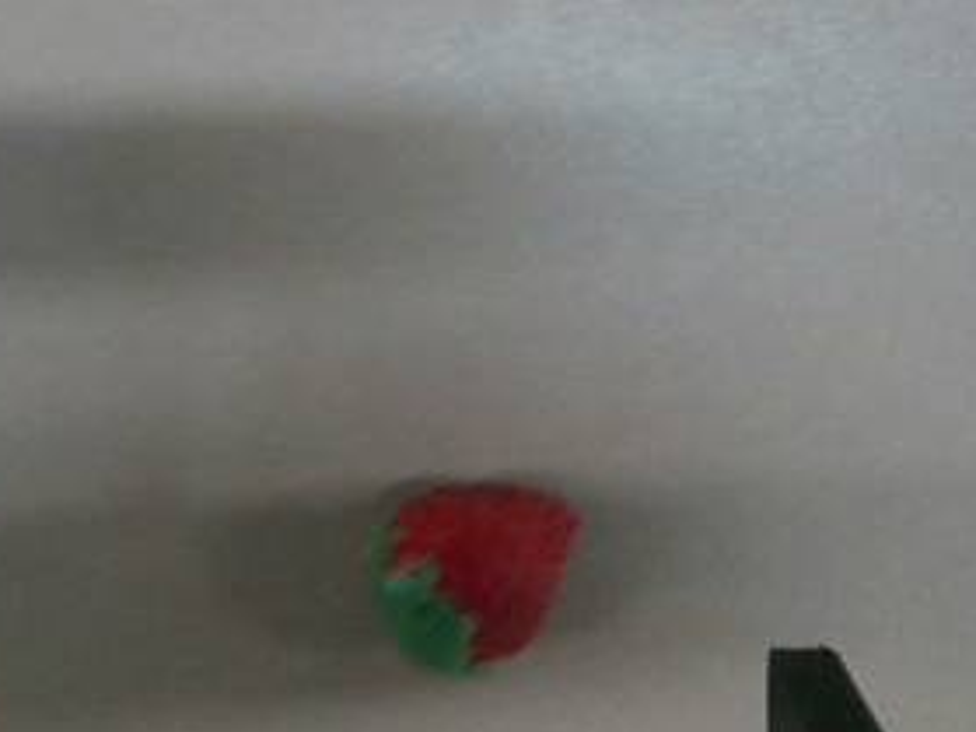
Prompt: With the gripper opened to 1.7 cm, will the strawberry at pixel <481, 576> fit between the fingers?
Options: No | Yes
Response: No

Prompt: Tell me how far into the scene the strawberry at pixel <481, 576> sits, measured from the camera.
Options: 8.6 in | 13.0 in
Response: 8.6 in

